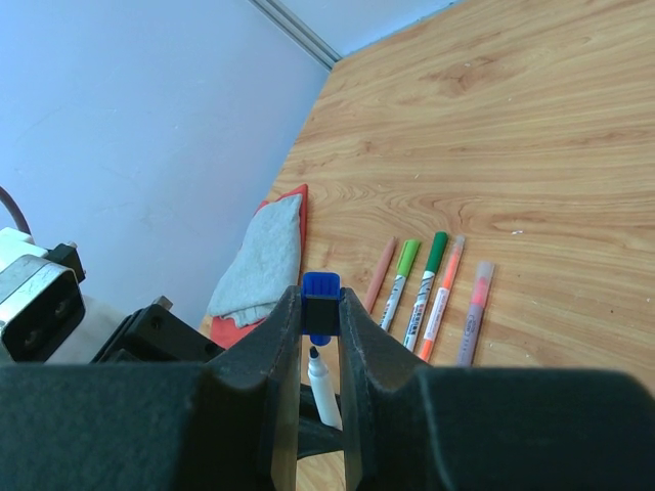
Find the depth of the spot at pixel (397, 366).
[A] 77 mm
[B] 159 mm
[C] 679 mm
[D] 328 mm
[A] 77 mm
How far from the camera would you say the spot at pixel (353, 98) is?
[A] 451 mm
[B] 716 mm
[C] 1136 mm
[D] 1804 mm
[B] 716 mm
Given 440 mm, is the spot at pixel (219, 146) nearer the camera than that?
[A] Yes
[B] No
[B] No
